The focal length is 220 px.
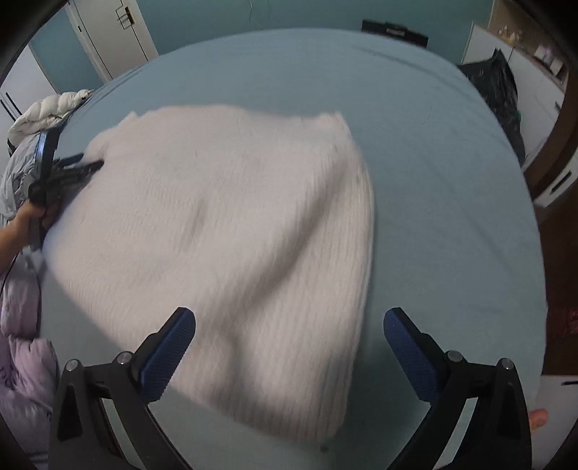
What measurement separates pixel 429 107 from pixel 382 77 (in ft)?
0.466

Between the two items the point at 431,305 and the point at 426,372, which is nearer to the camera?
the point at 426,372

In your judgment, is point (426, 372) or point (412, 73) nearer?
point (426, 372)

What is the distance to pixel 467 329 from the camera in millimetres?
154

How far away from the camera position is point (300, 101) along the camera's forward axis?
30.8cm

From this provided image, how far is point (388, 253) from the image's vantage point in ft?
0.648

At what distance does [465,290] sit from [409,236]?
0.276 feet

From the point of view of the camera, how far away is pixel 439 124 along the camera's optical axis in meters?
0.282

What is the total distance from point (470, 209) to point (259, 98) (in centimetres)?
36.8

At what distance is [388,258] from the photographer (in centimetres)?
19.5

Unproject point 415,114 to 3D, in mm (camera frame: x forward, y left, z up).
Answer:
(296, -224, 231)

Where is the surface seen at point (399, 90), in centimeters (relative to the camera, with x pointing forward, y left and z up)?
(33.6, -22.7, 31.6)

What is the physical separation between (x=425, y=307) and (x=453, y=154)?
24.6 cm

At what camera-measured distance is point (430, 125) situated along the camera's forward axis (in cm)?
28.2

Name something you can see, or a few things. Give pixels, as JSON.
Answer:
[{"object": "blue bed", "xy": [452, 217]}, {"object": "thick white sweater", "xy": [224, 253]}]

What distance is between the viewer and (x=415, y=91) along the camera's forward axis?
33.7 centimetres

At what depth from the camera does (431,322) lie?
0.524 feet

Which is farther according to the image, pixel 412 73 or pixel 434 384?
pixel 412 73
